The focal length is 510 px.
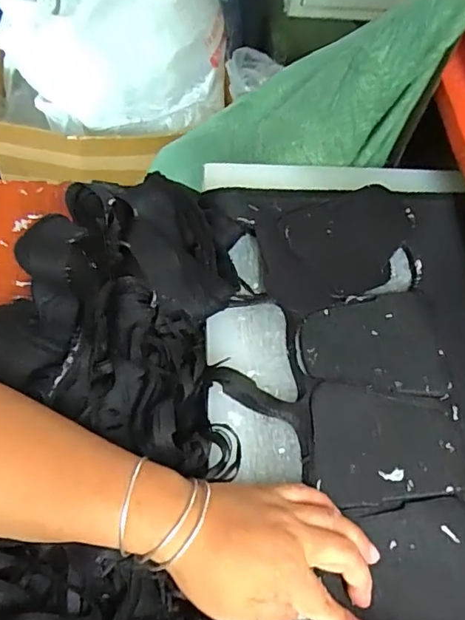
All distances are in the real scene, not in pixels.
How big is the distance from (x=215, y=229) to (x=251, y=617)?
31.3 centimetres

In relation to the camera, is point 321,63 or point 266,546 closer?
point 266,546

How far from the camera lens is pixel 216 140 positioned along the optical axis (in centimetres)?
75.7

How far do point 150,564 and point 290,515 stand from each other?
99 mm

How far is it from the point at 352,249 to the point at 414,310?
0.08 metres

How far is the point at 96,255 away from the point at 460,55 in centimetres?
42.0

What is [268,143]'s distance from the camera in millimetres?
610

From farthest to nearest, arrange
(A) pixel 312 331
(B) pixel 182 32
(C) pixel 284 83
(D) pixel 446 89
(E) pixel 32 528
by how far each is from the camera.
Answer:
(B) pixel 182 32
(C) pixel 284 83
(D) pixel 446 89
(A) pixel 312 331
(E) pixel 32 528

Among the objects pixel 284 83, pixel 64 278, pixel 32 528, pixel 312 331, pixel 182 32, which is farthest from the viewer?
pixel 182 32

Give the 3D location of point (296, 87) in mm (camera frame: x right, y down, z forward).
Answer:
(77, -267, 622)

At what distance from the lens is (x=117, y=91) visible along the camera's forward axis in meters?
1.11

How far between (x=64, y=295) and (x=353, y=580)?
0.968 feet

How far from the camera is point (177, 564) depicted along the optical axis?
0.32 m

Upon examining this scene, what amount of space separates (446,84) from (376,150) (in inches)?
3.64

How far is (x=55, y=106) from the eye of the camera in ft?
3.69

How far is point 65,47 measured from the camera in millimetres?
1039

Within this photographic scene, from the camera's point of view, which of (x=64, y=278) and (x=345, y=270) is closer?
(x=64, y=278)

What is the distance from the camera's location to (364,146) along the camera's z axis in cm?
58.2

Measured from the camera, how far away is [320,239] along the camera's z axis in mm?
503

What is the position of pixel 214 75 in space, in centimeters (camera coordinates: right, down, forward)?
(-4.3, -56.0, 123.1)

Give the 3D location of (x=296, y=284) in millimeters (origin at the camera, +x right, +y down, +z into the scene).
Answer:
(60, -24, 484)

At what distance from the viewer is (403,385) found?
0.44m

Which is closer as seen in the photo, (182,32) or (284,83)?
(284,83)
